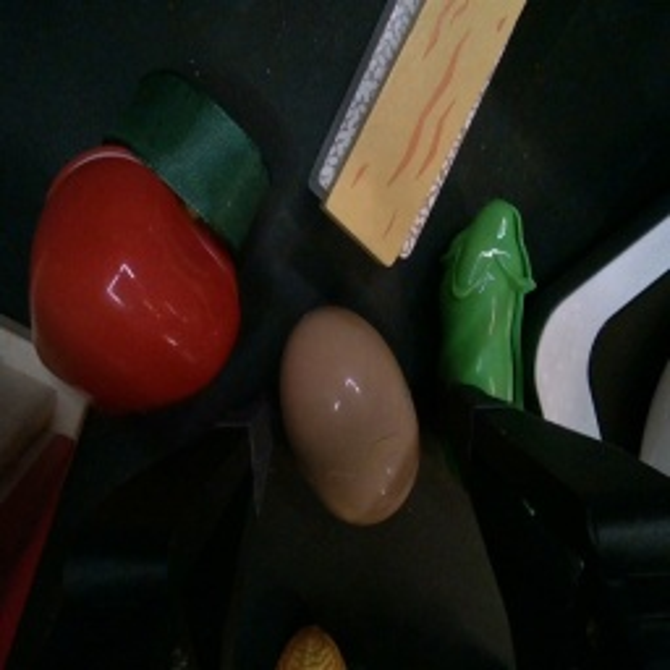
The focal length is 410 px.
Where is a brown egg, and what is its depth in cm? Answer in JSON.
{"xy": [349, 412], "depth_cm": 12.7}
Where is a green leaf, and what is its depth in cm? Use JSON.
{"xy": [200, 150], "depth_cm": 11.5}
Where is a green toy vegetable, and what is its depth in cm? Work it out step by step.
Pixel: (490, 304)
Edge pixels: (441, 297), (522, 306)
Size in the image = √((522 - 441)² + (306 - 297)²) = 81 px
Physical size ≈ 2.8 cm
Distance = focal length · physical size / size in the image = 410 · 2.8 / 81 = 14.2 cm
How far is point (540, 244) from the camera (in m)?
0.182
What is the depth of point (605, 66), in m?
0.175
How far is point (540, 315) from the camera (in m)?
0.157
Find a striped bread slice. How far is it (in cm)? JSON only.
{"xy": [427, 95], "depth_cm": 12.7}
